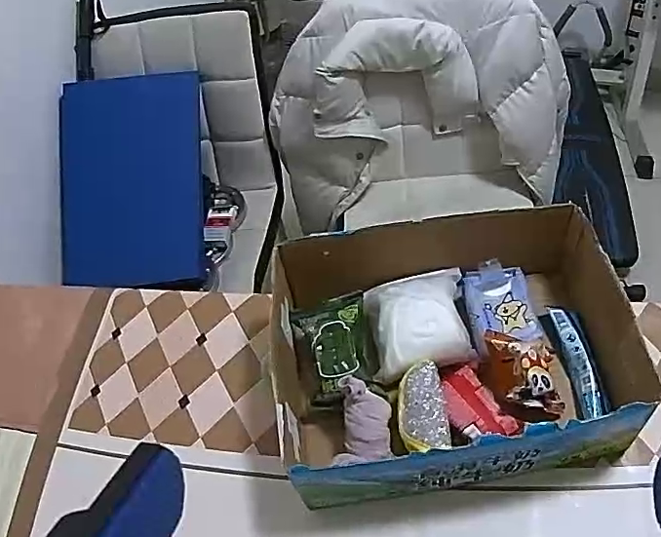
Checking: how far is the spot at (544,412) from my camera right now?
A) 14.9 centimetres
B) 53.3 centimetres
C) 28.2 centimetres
B) 53.3 centimetres
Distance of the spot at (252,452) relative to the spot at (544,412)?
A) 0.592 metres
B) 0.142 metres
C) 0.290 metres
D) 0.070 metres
C) 0.290 metres
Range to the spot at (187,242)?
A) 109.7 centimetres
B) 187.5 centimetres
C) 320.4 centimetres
A) 109.7 centimetres
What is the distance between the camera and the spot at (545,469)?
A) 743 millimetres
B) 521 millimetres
B) 521 millimetres
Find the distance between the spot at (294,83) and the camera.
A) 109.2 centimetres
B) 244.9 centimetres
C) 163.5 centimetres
A) 109.2 centimetres
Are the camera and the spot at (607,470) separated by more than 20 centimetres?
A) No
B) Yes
B) Yes
